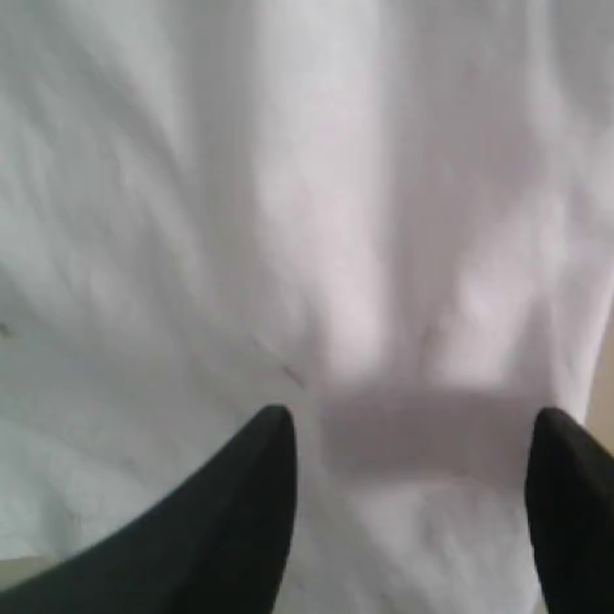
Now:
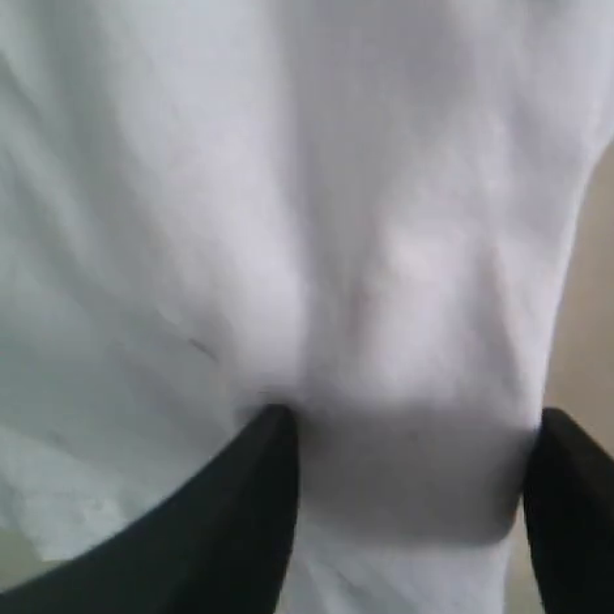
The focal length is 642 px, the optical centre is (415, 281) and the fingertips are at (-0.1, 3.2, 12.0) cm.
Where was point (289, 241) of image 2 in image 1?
[376, 288]
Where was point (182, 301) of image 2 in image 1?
[281, 332]
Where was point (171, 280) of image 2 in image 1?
[276, 314]
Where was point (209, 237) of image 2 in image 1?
[312, 282]
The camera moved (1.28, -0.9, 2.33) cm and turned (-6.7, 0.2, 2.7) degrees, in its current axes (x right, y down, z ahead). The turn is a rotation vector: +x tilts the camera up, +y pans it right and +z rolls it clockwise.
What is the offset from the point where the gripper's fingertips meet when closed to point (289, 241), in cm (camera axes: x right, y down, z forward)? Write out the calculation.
Same point in image 1: (376, 288)
Lens distortion: small
With the camera's turn undone = (376, 288) rotated by (6.7, -0.2, -2.7) degrees = (372, 215)
Disparity in x = 372 - 289 = 83 px
Pixels from centre = 372 - 415 = -43 px
Depth = (focal length × move right - pixels from centre × move ahead) / disparity = (642 × 1.28 - (-43) × 2.33) / 83 = (821.76 - (-100.19)) / 83 = 921.95 / 83 = 11.1 cm
Right of the camera = (x - centre x) × depth / focal length = (289 - 415) × 11.1 / 642 = -2.2 cm
Down from the camera = (y - centre y) × depth / focal length = (241 - 281) × 11.1 / 642 = -0.7 cm
Offset = (right, down, depth) - fingertips = (-2.2, -0.7, 11.1) - (-0.1, 3.2, 12.0) = (-2.1, -3.9, -0.9) cm
If I closed now, would that point be between the fingertips? no
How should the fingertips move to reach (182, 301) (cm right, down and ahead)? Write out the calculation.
Same point in image 1: (281, 332)
Lens distortion: small
With the camera's turn undone = (281, 332) rotated by (6.7, -0.2, -2.7) degrees = (280, 263)
Disparity in x = 280 - 182 = 98 px
Pixels from centre = 280 - 415 = -135 px
Depth = (focal length × move right - pixels from centre × move ahead) / disparity = (642 × 1.28 - (-135) × 2.33) / 98 = (821.76 - (-314.55)) / 98 = 1136.31 / 98 = 11.6 cm
Right of the camera = (x - centre x) × depth / focal length = (182 - 415) × 11.6 / 642 = -4.2 cm
Down from the camera = (y - centre y) × depth / focal length = (301 - 281) × 11.6 / 642 = 0.4 cm
Offset = (right, down, depth) - fingertips = (-4.2, 0.4, 11.6) - (-0.1, 3.2, 12.0) = (-4.1, -2.8, -0.4) cm
If I closed now, would that point be between the fingertips? no
